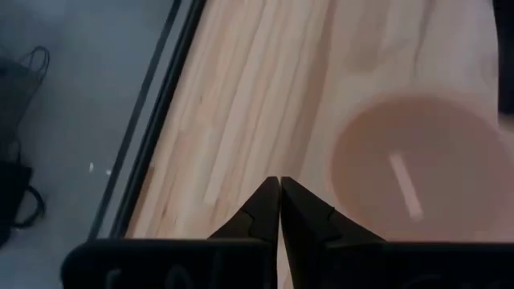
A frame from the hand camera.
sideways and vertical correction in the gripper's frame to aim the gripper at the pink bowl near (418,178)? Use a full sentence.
The gripper should go 17.9 cm to the right and 8.4 cm down.
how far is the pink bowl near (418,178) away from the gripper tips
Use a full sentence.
The straight-line distance between the gripper tips and the pink bowl near (418,178) is 26.8 cm.
